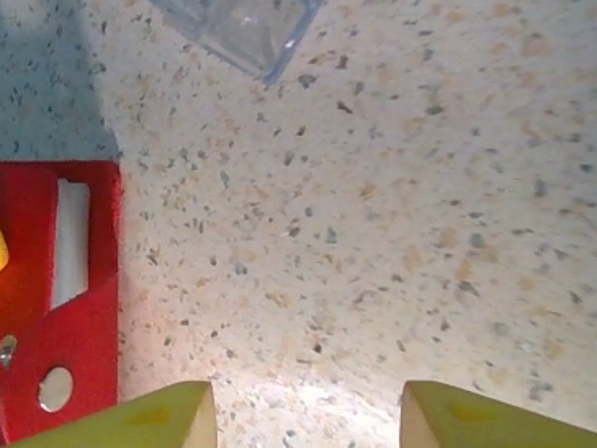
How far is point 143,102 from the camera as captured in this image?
17.4cm

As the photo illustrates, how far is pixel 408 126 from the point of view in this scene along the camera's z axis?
0.13m

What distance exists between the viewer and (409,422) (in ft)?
0.29

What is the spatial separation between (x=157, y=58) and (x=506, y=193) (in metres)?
0.10

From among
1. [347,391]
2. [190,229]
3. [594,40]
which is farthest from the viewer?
[190,229]

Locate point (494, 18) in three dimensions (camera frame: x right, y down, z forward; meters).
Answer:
(0.038, -0.040, 0.123)

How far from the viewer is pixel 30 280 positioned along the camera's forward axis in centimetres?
17.9

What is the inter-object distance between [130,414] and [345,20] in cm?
9.6

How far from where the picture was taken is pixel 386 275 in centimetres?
13.8

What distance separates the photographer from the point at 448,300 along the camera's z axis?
13.1cm

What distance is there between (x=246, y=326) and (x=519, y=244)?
6.9 centimetres

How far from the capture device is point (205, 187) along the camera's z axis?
163 millimetres

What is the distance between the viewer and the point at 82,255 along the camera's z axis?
7.03 inches

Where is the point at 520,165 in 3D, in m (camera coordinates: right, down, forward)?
(0.043, -0.011, 0.122)

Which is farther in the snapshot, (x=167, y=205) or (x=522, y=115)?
(x=167, y=205)

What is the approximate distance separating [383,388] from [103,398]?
0.256ft

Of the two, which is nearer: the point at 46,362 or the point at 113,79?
the point at 46,362

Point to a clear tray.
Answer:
(249, 23)
